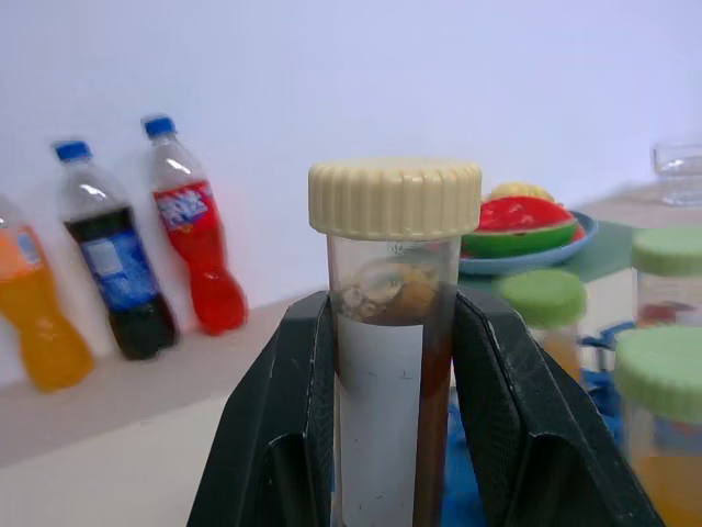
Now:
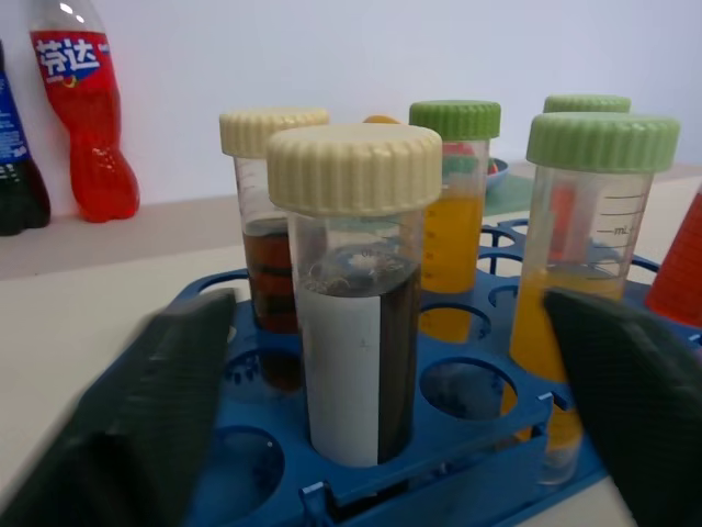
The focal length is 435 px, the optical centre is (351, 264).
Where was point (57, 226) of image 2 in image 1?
[185, 343]
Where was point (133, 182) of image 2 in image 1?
[241, 294]
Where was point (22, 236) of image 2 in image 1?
[160, 358]
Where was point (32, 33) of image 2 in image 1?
[153, 193]
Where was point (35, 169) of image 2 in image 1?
[164, 300]
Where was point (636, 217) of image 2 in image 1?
out of view
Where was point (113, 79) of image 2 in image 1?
[217, 214]
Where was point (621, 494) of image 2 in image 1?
on the gripper
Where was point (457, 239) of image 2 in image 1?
hidden
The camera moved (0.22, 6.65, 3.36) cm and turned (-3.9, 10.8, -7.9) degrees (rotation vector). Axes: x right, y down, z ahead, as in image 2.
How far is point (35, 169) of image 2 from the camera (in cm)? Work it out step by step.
Same point in image 1: (164, 300)
Lens distortion: small
Corrected for the turn = (164, 300) rotated by (3.9, -10.8, 7.9) degrees = (56, 238)
Shift in y = 238 - 169 = 69 px
Pixels from centre = 238 - 264 = -26 px
Depth = (focal length * move down - pixels from centre * move ahead) / shift = (435 * 6.65 - (-26) * 3.36) / 69 = (2892.75 - (-87.36)) / 69 = 2980.11 / 69 = 43.2 cm
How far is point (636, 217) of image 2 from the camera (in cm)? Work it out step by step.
Same point in image 1: out of view, so can't triangulate
Depth by eye: about 11.2 cm
